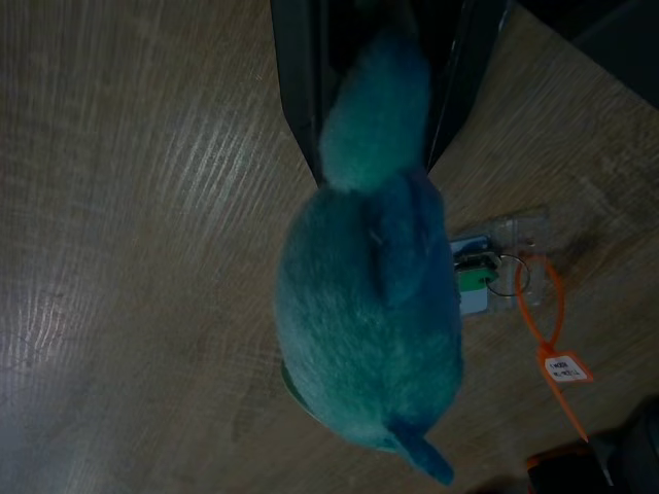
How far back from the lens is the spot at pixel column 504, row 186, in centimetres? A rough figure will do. The camera is 16 cm from the spot at pixel column 504, row 186.
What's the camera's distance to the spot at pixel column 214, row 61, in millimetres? I'd say 119 mm.
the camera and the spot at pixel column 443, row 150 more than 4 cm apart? yes
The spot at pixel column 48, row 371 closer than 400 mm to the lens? yes
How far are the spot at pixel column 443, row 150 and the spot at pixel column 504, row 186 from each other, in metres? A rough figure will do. Close to 0.09 m.
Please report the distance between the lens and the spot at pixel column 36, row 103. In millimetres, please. About 124 mm.
